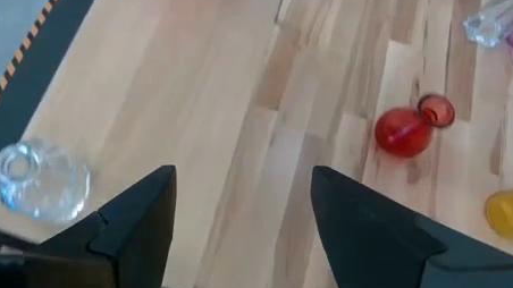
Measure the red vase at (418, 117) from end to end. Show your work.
Physical span: about 9.8 cm
Opposite edges: (385, 150), (441, 96)
Span in pixels = sqrt((441 - 385)^2 + (150 - 96)^2) = 78 px
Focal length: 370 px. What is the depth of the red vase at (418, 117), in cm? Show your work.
Depth = focal length * physical span / span in pixels = 370 * 9.8 / 78 = 46.5 cm
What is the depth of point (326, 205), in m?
0.10
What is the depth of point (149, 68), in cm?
37.7
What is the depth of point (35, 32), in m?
1.50
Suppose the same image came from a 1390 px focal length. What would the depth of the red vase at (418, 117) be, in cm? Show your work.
Depth = focal length * physical span / span in pixels = 1390 * 9.8 / 78 = 174.6 cm
